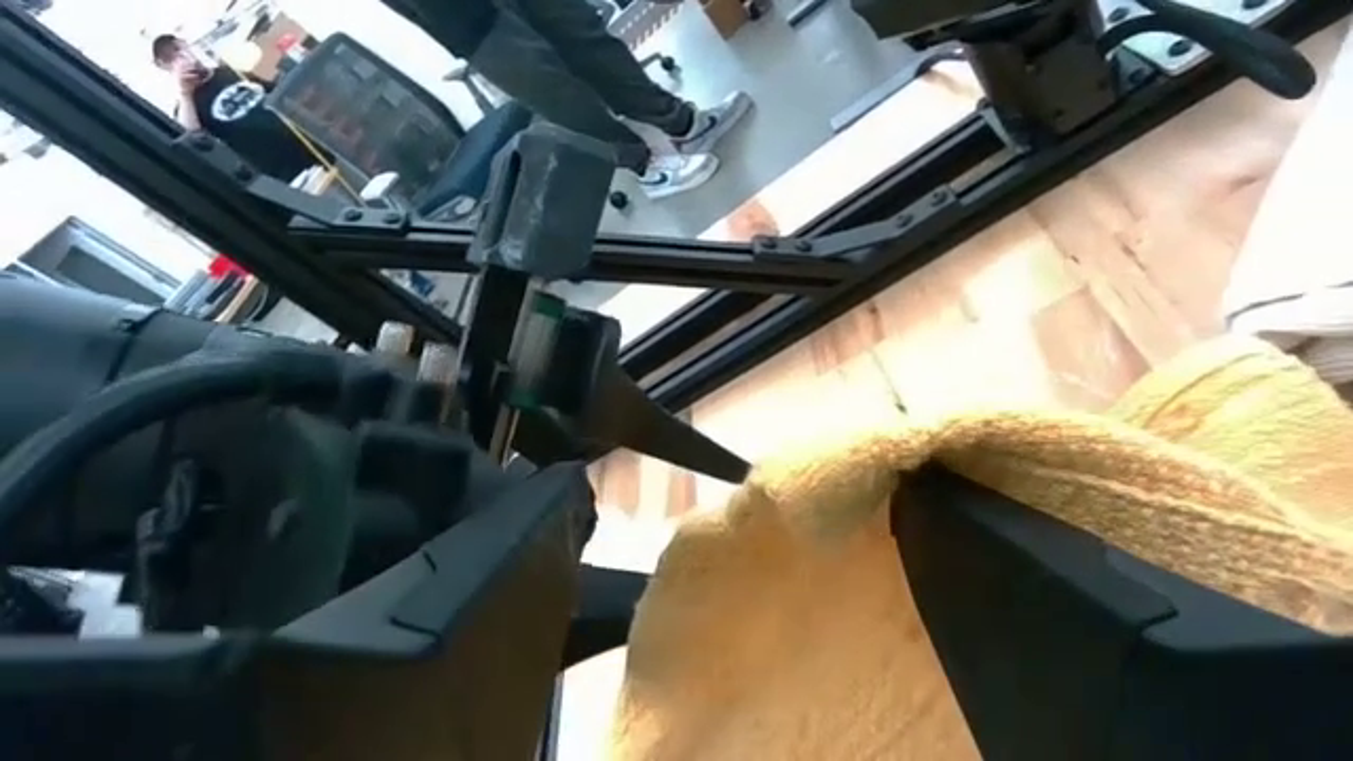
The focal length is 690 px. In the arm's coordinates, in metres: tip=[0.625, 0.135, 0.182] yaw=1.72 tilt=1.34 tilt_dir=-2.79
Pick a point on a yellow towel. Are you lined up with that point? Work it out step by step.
Yellow towel: at (848, 476)
Going straight down, the gripper lands at: (740, 498)
Gap right in the picture ≈ 0.019 m
Gap up in the picture ≈ -0.008 m, ignoring height (the point only appears above the landing spot because of the viewpoint)
Picture right, in the arm's axes = (cos(yaw), sin(yaw)) = (cos(1.72), sin(1.72)) = (-0.149, 0.989)
Picture up, in the arm's axes = (-sin(yaw), cos(yaw)) = (-0.989, -0.149)
Move = gap right × picture right + gap up × picture up = 0.019 × (-0.149, 0.989) + (-0.008) × (-0.989, -0.149) = (0.005, 0.020) m
New position = tip + move = (0.625, 0.135) + (0.005, 0.020) = (0.630, 0.155) m
Distance to move = √(0.005² + 0.020²) = 0.021 m
Lined up (within 0.02 m)? 0.021 ≥ 0.02, so no
